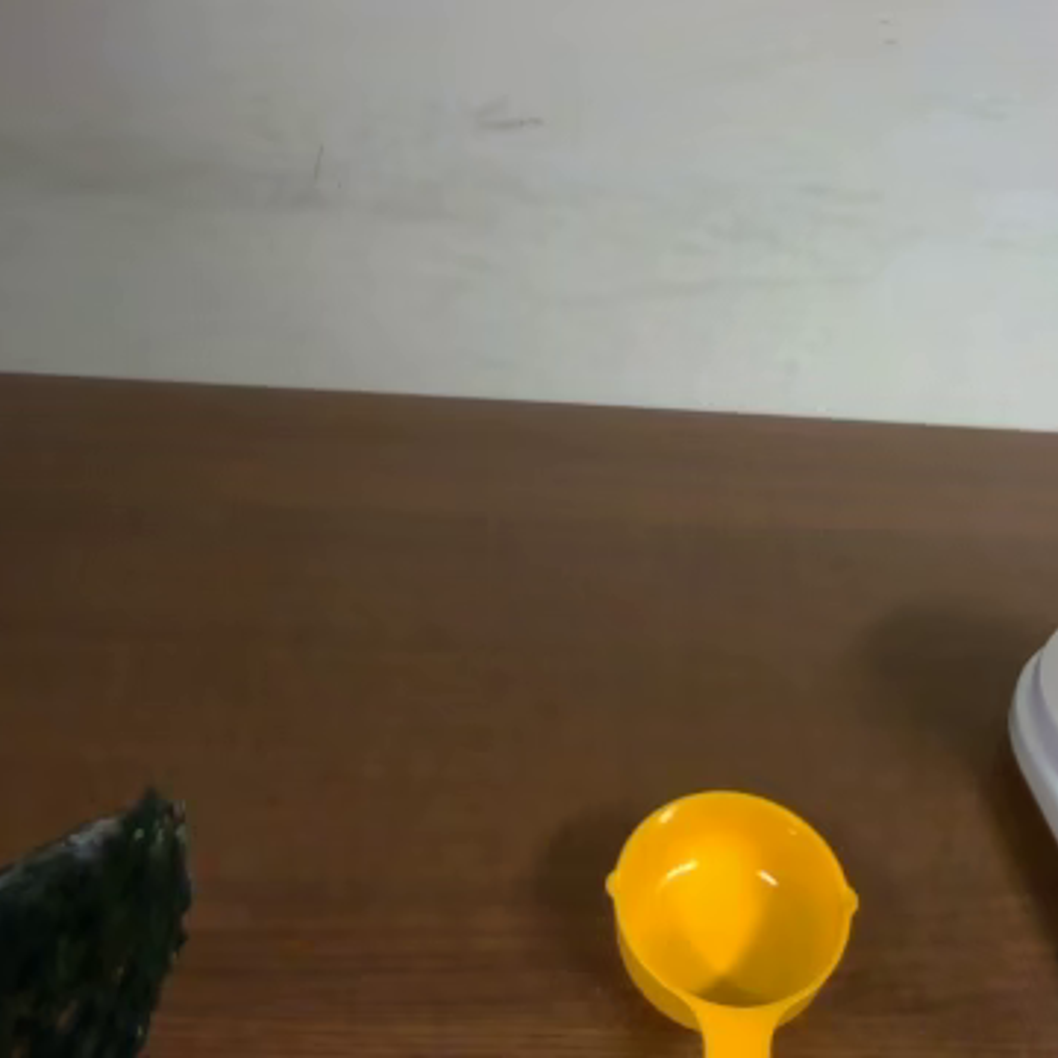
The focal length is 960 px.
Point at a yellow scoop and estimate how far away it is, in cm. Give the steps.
Pixel: (733, 894)
Endpoints: (630, 841), (818, 987)
Apparent span = √((818 - 630)² + (987 - 841)²) = 238 px
True span ≈ 6.3 cm
Distance from the camera = focal length × true span / apparent span = 960 × 6.3 / 238 = 25.4 cm
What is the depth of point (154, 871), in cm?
8.9
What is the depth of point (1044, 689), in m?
0.347
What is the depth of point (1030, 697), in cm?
35.5
